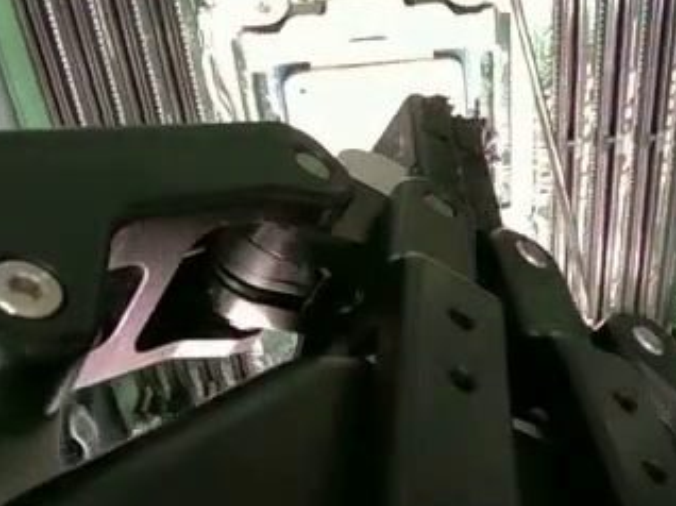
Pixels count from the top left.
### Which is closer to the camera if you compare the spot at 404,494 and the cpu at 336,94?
The spot at 404,494.

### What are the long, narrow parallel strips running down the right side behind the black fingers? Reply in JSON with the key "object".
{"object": "memory slots"}

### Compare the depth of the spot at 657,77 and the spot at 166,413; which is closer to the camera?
The spot at 657,77.

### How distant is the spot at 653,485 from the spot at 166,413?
Around 19 cm.

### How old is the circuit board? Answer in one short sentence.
The photo doesn't show how old the board is, so I can't tell.

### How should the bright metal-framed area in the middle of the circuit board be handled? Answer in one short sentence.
Hold parts by their edges and avoid pressing hard or touching any exposed contacts.

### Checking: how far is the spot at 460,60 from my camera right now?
Around 20 cm.

